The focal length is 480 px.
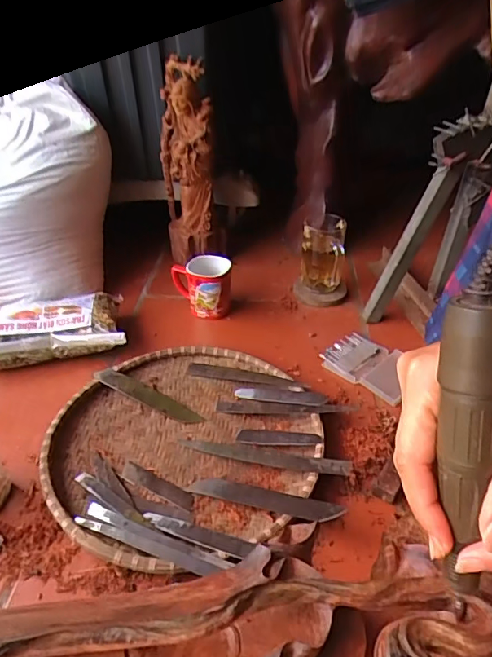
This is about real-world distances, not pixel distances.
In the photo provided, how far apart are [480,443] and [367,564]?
359 millimetres

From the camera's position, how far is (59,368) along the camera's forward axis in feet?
2.463

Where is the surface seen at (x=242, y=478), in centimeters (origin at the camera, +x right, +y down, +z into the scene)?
(-0.4, 18.2, 58.1)

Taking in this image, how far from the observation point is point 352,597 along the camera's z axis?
247mm

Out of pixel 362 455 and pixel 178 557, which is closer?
pixel 178 557

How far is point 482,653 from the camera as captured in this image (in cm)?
22.7

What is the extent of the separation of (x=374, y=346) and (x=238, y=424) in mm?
269

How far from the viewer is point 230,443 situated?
0.622m

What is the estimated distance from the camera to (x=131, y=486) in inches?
22.45

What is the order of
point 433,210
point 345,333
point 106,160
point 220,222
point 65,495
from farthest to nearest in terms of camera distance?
1. point 220,222
2. point 106,160
3. point 345,333
4. point 433,210
5. point 65,495

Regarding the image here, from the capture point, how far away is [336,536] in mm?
518

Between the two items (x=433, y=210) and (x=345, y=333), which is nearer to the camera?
(x=433, y=210)

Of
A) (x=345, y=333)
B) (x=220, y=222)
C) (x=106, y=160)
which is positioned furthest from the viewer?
(x=220, y=222)

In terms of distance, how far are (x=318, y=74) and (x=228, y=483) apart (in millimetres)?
723

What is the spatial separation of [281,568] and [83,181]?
778mm

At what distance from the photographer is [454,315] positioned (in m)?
0.191

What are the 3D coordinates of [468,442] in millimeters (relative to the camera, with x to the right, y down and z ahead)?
(93, 47, 199)

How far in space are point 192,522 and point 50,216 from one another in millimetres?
582

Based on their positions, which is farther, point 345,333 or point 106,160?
point 106,160

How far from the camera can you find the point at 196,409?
0.670 metres

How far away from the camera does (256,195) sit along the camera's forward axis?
1055mm

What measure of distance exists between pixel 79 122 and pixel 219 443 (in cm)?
65.5

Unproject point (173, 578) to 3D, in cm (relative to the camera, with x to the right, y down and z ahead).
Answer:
(-7.1, 24.5, 47.0)
